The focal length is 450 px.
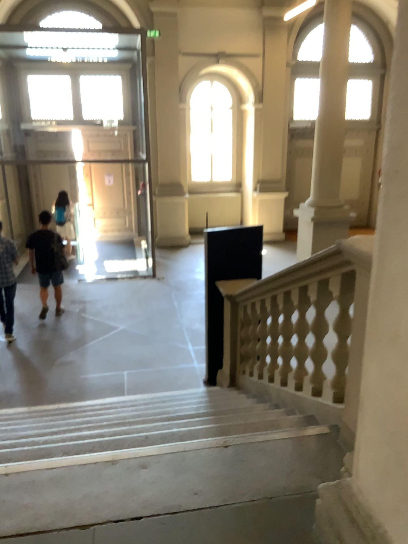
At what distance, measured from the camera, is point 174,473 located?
2055mm

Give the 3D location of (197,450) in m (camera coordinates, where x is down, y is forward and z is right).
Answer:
(0.90, 2.21, -0.03)

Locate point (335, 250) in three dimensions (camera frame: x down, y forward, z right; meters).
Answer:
(-0.08, 2.30, 0.67)

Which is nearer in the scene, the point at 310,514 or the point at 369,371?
the point at 369,371

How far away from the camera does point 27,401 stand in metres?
4.34

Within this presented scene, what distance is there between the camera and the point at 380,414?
1.41 meters

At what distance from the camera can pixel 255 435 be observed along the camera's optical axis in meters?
2.34

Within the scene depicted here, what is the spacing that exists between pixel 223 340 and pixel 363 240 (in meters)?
3.09

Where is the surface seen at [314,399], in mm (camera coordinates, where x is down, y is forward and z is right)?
(823, 2797, 686)

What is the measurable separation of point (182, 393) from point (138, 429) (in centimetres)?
119

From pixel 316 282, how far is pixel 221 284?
78.8 inches

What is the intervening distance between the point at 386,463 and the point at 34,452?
1831mm

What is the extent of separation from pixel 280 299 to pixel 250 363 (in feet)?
3.71

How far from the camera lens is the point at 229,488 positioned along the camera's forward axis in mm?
1961

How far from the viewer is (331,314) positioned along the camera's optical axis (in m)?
2.61

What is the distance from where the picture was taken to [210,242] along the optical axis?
16.2 ft

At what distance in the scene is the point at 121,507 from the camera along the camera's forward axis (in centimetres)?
187

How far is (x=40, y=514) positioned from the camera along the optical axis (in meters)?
1.84

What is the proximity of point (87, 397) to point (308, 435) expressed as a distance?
278cm
